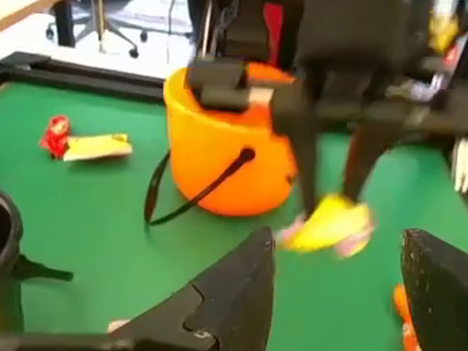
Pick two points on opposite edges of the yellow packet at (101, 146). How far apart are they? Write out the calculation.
True size: about 7.6 cm
Edges: (67, 149), (130, 145)
Apparent size = sqrt((130 - 67)^2 + (149 - 145)^2) = 63 px
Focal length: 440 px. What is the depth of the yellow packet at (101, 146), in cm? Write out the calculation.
Distance from the camera = focal length * true size / apparent size = 440 * 7.6 / 63 = 53.1 cm
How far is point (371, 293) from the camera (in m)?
0.460
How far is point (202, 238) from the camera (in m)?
0.481
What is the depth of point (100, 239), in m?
0.452
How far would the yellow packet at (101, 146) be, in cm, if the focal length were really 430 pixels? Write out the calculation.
Distance from the camera = focal length * true size / apparent size = 430 * 7.6 / 63 = 51.9 cm
